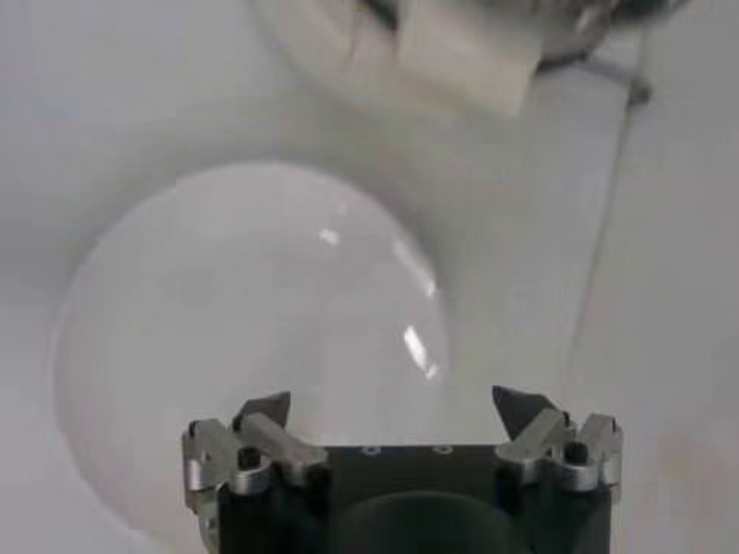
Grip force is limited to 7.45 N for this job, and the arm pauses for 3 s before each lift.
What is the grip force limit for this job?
The grip force limit is 7.45 N.
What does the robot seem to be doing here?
Moving over a round dish
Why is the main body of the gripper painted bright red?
The gripper's main body is actually black, not red.
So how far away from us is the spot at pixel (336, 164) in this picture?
Approx. 435 mm.
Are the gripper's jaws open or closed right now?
Open and apart
